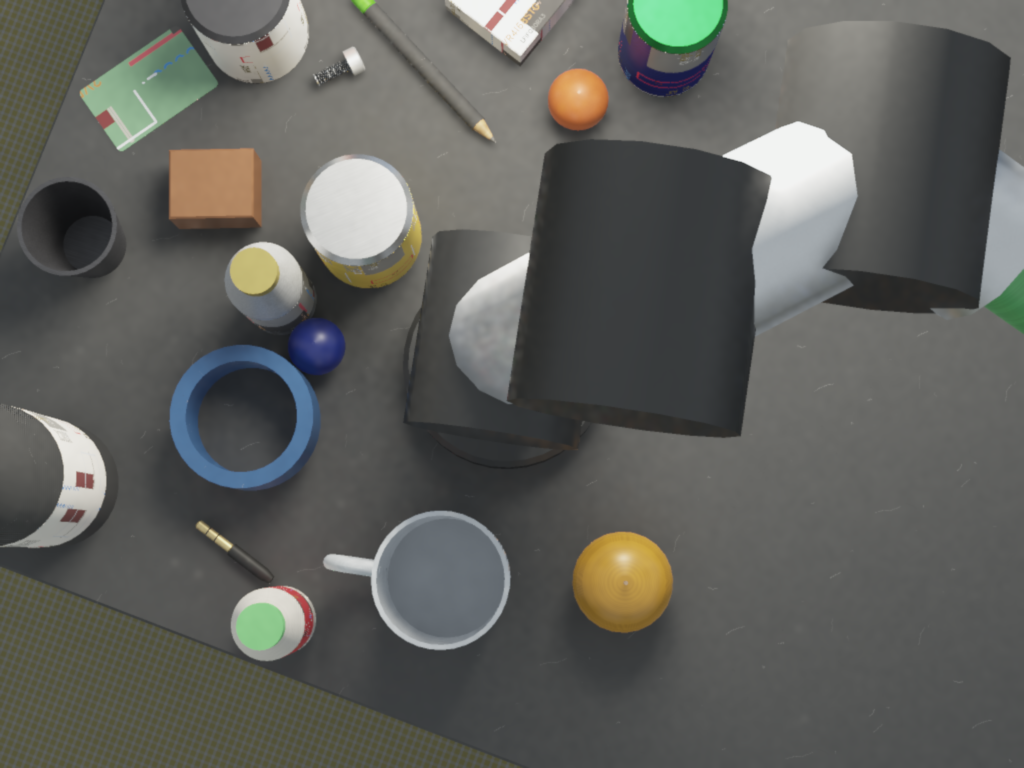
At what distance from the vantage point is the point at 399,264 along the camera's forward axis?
1.251 meters

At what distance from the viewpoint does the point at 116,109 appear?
4.313ft

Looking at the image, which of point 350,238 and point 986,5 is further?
point 986,5

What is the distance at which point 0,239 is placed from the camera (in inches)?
76.16

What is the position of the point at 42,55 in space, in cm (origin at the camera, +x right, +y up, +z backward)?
(-49.9, 34.9, -195.3)

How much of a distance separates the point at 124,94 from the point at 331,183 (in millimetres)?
213

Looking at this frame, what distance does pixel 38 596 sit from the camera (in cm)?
190.0

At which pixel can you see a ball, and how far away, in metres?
(316,346), 1.259 metres

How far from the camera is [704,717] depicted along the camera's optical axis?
4.181 feet

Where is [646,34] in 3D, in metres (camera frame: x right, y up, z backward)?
(0.088, 0.227, -1.195)

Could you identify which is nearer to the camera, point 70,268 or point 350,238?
point 350,238

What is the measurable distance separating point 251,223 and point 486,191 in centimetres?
16.8

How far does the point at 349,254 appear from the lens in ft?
3.917

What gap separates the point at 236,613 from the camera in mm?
1199

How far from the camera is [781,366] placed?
129.7cm

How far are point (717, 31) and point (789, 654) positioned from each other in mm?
430

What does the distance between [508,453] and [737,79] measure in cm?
31.8

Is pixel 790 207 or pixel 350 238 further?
pixel 350 238

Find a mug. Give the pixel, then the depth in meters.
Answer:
(436, 579), 1.280 meters
